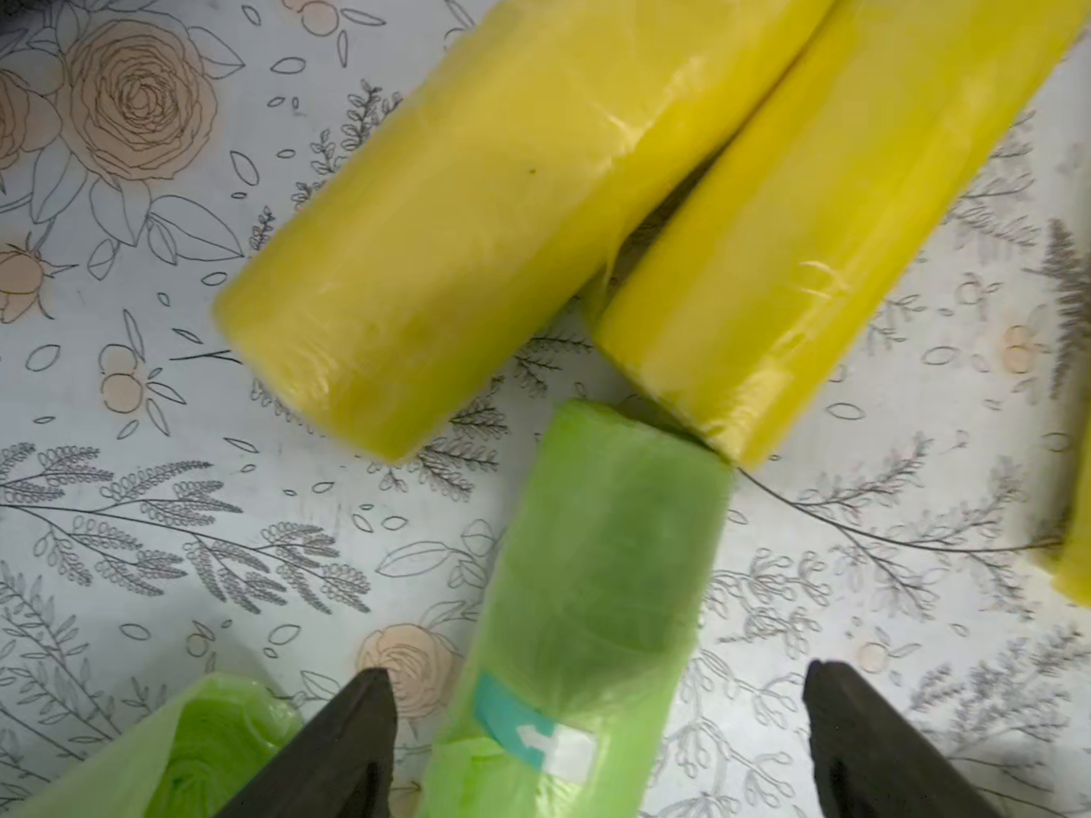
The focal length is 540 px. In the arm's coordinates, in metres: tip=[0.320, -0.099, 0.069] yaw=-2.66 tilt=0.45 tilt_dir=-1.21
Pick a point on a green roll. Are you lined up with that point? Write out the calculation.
Green roll: at (540, 767)
Going straight down, the gripper lands at: (591, 648)
Error right in the picture ≈ -0.010 m
Error up in the picture ≈ -0.022 m
Picture right, in the arm's axes = (cos(yaw), sin(yaw)) = (cos(-2.66), sin(-2.66)) = (-0.886, -0.463)
Picture up, in the arm's axes = (-sin(yaw), cos(yaw)) = (0.463, -0.886)
Move = error right × picture right + error up × picture up = -0.010 × (-0.886, -0.463) + (-0.022) × (0.463, -0.886) = (-0.001, 0.024) m
Goal = tip + move = (0.320, -0.099) + (-0.001, 0.024) = (0.319, -0.075) m
Distance to move = √((-0.001)² + 0.024²) = 0.024 m
Lined up (within 0.02 m)? 0.024 ≥ 0.02, so no
